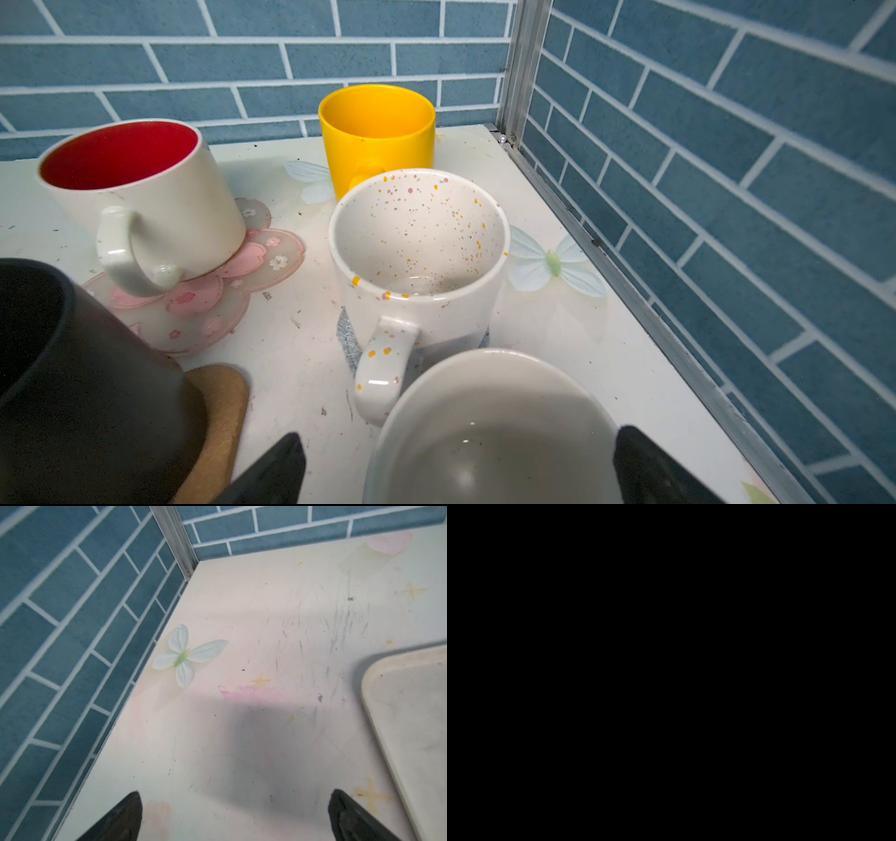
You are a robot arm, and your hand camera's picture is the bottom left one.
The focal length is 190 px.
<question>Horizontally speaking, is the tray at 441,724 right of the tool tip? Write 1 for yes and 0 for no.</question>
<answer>1</answer>
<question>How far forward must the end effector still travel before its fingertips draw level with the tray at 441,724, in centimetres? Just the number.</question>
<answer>6.3</answer>
